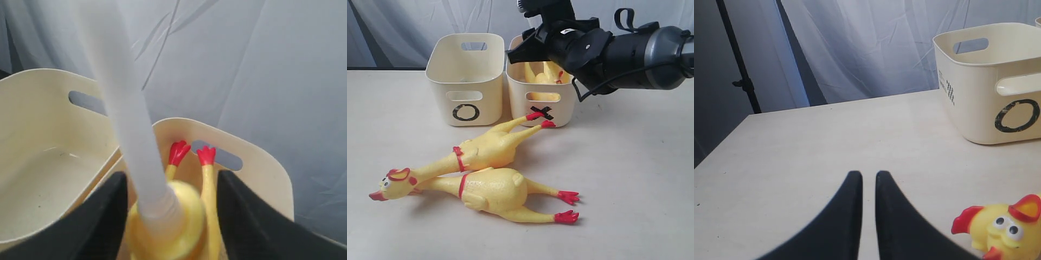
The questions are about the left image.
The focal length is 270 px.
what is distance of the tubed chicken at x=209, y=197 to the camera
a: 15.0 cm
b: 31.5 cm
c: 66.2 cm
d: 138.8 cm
b: 31.5 cm
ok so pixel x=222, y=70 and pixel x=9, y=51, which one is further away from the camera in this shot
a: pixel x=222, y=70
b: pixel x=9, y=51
b: pixel x=9, y=51
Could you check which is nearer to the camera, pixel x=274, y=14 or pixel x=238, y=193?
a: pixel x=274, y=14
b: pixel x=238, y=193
b: pixel x=238, y=193
